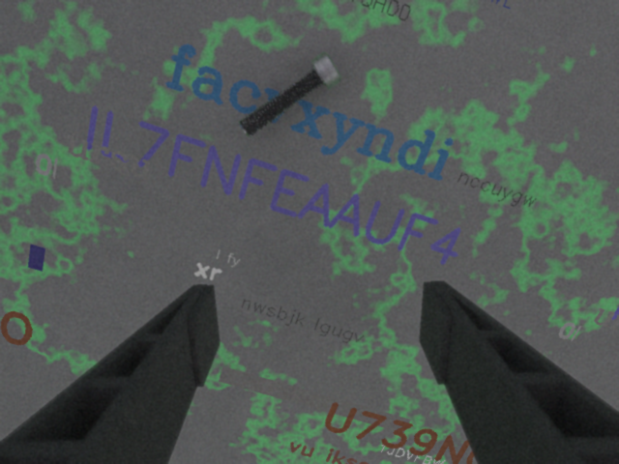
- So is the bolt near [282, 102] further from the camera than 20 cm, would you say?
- no
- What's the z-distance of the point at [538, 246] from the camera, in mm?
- 132 mm
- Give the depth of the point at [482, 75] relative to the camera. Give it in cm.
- 11.6 cm
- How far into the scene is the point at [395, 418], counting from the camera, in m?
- 0.155 m
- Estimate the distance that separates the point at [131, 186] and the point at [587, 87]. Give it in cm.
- 14.4 cm
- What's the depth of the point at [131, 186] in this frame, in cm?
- 12.7 cm
